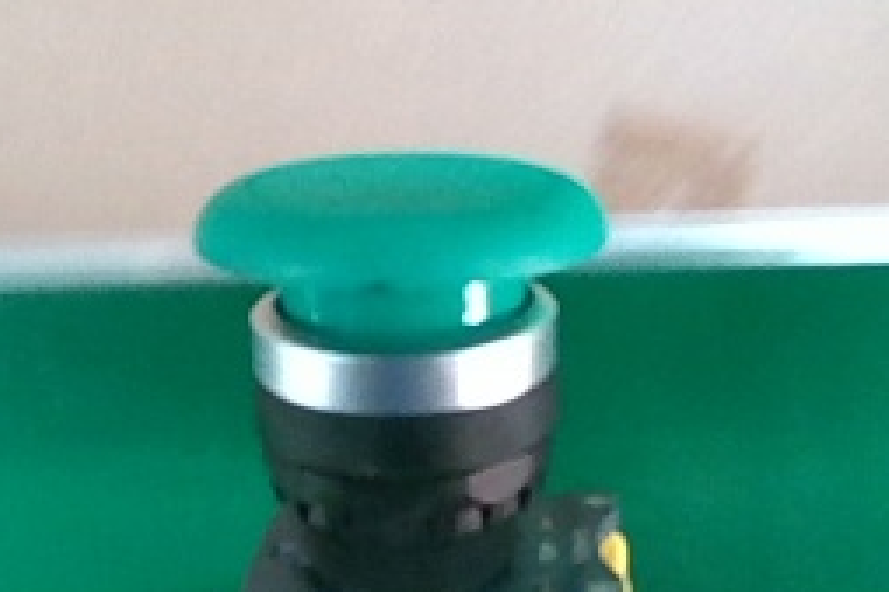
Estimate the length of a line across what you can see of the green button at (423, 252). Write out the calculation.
Physical span ≈ 3.6 cm
Opposite edges: (204, 252), (593, 252)
Apparent span = 593 − 204 = 389 px
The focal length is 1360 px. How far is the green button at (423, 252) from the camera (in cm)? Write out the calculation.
Distance from the camera = focal length × physical span ÷ apparent span = 1360 × 3.6 ÷ 389 = 12.6 cm
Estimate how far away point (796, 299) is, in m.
0.180
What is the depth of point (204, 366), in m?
0.189
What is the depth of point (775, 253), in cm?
18.2
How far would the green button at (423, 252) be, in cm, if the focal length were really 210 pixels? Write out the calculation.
Distance from the camera = focal length × physical span ÷ apparent span = 210 × 3.6 ÷ 389 = 1.9 cm
